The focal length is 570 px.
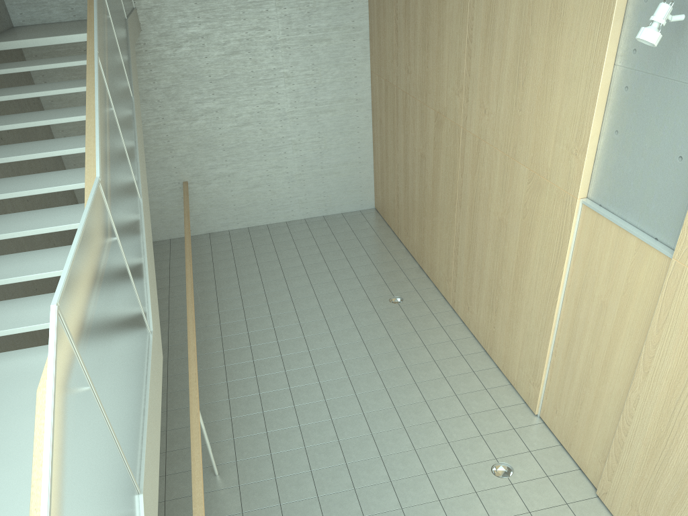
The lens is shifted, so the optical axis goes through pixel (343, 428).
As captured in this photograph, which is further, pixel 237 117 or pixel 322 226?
pixel 322 226

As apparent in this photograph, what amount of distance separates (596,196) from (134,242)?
3257 millimetres

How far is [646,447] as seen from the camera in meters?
3.92

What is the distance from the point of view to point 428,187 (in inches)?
279

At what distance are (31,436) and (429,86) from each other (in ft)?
18.8

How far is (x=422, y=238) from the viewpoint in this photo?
767cm

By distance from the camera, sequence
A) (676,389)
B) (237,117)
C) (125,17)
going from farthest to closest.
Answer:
(237,117) → (125,17) → (676,389)

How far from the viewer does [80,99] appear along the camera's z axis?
797 cm

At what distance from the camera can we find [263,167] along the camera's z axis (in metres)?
9.05

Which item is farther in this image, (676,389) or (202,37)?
(202,37)

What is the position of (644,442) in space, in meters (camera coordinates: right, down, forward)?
(2.07, 0.09, 3.92)

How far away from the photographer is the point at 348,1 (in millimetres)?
7937

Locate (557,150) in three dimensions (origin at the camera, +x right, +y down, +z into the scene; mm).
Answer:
(1593, -2070, 4249)

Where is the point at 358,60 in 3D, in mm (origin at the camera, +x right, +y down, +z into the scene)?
(213, -5427, 8416)

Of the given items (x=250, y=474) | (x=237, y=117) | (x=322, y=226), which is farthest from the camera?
(x=322, y=226)

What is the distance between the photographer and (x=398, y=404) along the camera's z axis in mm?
5731

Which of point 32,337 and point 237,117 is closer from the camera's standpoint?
point 32,337

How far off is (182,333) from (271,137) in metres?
3.83

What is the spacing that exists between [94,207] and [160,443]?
9.50 feet

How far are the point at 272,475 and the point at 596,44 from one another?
12.8 ft

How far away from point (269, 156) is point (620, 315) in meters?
6.84

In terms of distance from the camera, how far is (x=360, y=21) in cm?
811

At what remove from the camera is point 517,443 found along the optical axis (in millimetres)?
5189
